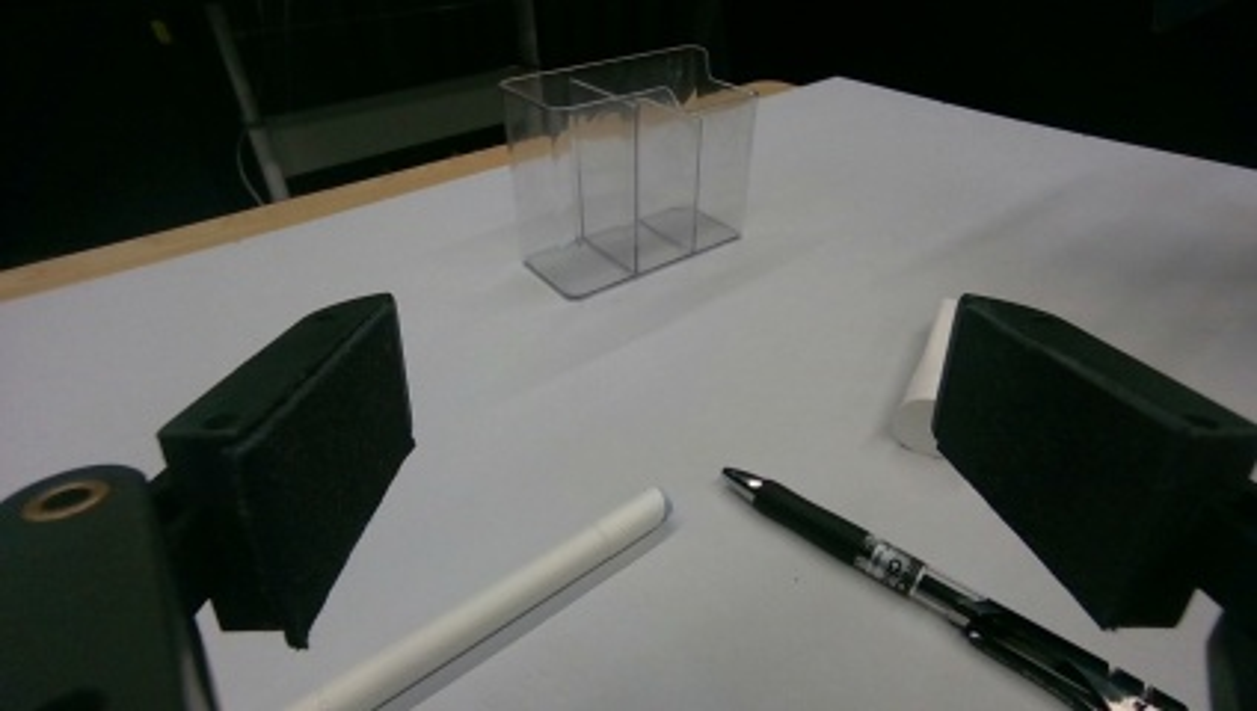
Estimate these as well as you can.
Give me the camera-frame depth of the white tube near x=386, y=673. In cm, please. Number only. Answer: 17.8
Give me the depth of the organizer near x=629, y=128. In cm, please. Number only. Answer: 30.8
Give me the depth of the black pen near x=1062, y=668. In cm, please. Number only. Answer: 17.4
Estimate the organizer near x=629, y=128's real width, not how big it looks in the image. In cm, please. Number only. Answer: 13.1
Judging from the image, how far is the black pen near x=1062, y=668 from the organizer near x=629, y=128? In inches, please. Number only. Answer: 10.4
